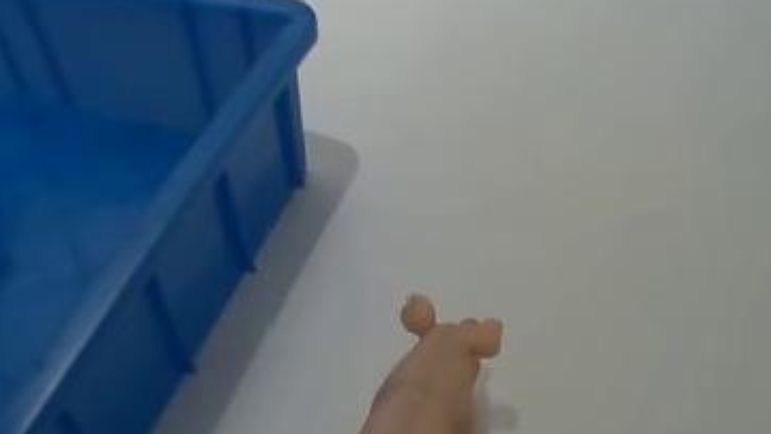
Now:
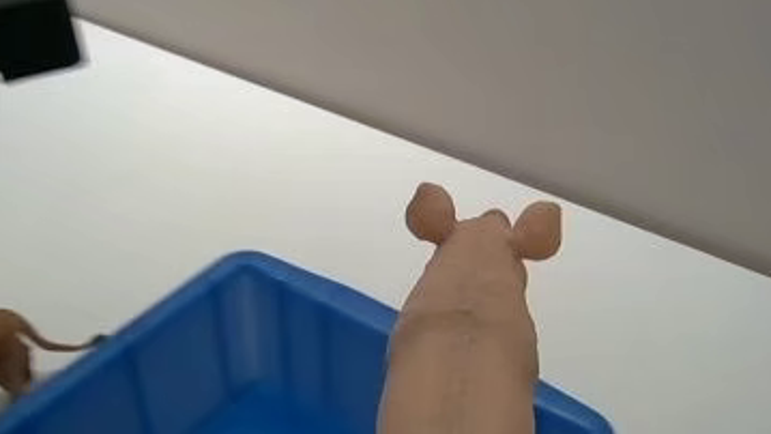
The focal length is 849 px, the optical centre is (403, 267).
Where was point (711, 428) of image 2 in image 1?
[448, 41]
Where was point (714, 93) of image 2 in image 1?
out of view
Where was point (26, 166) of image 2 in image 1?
out of view
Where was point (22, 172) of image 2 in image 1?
out of view
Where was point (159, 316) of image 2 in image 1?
out of view
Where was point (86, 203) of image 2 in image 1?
out of view
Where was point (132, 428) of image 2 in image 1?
out of view
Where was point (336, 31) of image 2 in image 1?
out of view
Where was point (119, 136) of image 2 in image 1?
out of view
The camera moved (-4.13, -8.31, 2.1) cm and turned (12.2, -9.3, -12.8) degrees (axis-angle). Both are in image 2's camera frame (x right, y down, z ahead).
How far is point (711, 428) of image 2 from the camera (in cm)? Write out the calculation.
Same point in image 1: (448, 41)
Lens distortion: small
Without the rotation = (448, 41) rotated by (-12.2, 9.3, 12.8) degrees = (614, 253)
Parallax in y = 253 - 428 = -175 px
Pixels from centre = 253 - 267 = -14 px
Depth = (focal length × move down - pixels from centre × move ahead) / parallax = (849 × (-8.31) - (-14) × 2.1) / (-175) = (-7055.19 - (-29.4)) / (-175) = -7025.79 / (-175) = 40.1 cm
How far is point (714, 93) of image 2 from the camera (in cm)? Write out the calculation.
Same point in image 1: out of view, so can't triangulate
Depth ≈ 46.5 cm
